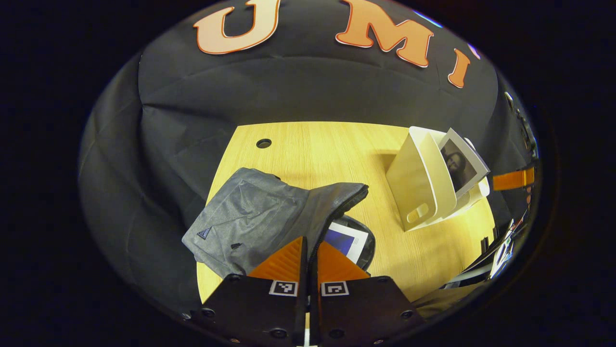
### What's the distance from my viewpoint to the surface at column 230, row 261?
About 26.1 cm from the camera.

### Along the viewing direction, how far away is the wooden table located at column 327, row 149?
Roughly 53.7 cm from the viewpoint.

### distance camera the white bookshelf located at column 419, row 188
I'd say 30.0 cm.

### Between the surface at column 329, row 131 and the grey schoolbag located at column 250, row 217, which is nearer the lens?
The grey schoolbag located at column 250, row 217 is nearer the lens.

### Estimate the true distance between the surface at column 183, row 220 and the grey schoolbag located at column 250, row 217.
Around 65.0 cm.

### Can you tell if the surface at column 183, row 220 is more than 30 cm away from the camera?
yes

